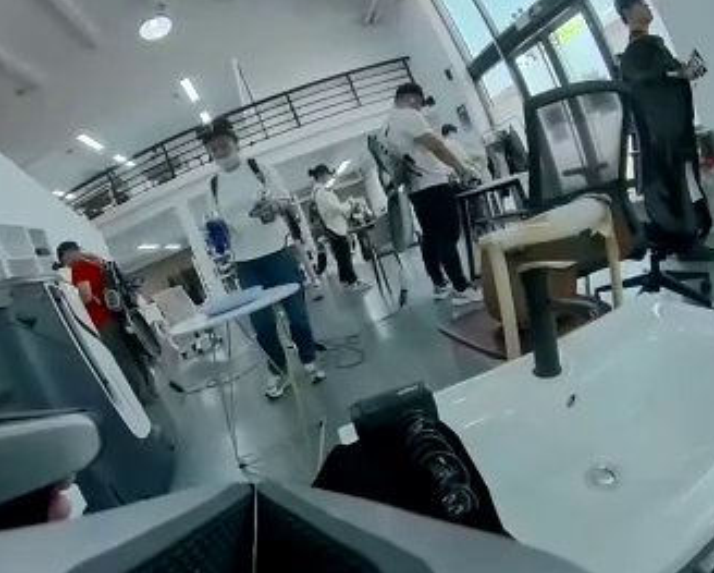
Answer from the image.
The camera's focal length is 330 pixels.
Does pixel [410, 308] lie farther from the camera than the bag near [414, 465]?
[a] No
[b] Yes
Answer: [b] Yes
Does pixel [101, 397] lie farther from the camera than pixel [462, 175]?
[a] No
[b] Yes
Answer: [a] No
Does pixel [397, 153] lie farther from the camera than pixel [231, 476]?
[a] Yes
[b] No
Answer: [a] Yes
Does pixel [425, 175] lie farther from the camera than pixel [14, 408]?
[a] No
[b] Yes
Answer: [b] Yes
